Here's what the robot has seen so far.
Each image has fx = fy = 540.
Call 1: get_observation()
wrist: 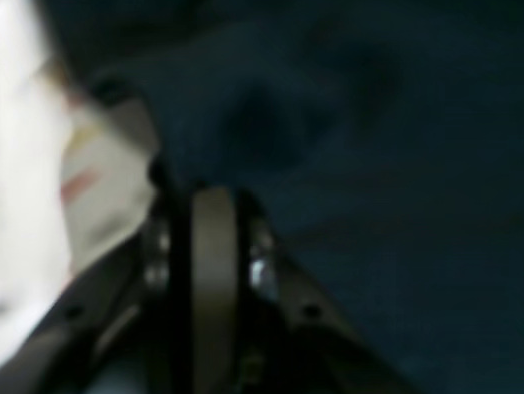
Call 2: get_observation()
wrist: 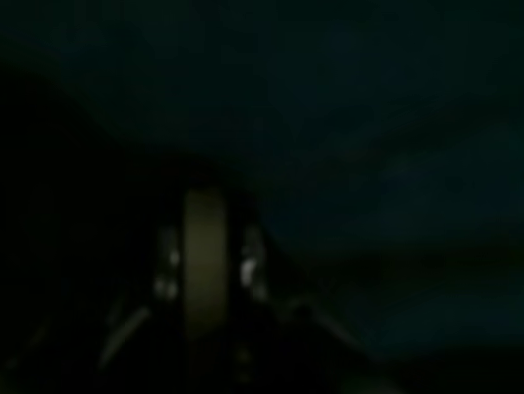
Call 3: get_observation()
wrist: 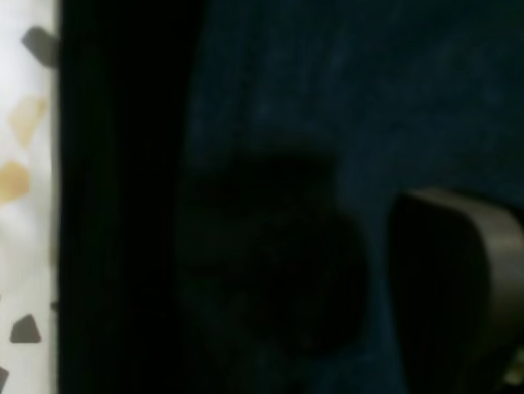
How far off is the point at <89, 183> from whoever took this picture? Around 11.0 centimeters.
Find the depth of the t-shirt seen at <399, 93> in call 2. 12.5 centimeters from the camera.
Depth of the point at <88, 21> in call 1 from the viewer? Roughly 16.2 centimeters.
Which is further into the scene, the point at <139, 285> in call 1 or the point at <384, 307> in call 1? That would be the point at <384, 307> in call 1.
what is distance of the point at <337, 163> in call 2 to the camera Maybe 12.7 centimeters.
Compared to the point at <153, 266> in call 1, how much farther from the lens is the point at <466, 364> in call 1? Roughly 8.3 centimeters farther from the camera.
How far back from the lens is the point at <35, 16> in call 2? Looks like 10.9 centimeters.
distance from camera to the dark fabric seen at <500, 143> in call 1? Depth: 18.7 centimeters.
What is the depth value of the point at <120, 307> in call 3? It's 11.3 centimeters away.
